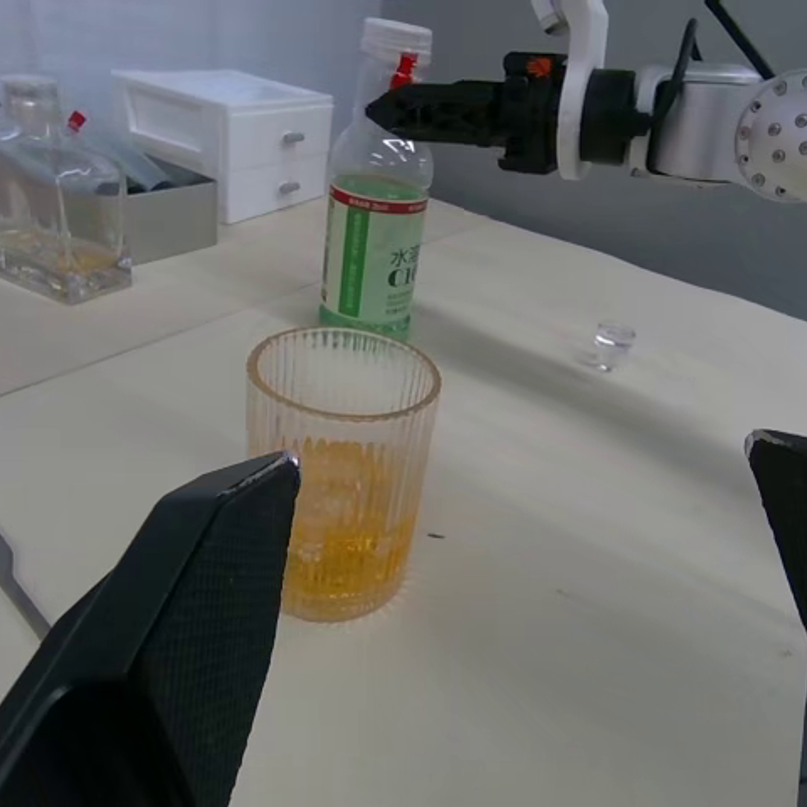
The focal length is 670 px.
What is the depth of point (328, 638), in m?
0.25
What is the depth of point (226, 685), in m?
0.07
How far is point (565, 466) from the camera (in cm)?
37.4
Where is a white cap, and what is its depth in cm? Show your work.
Pixel: (387, 41)
Edge pixels: (364, 36), (431, 49)
Size in the image = sqrt((431 - 364)**2 + (49 - 36)**2) = 68 px
True size ~ 3.8 cm
Depth = focal length * true size / size in the image = 670 * 3.8 / 68 = 37.4 cm
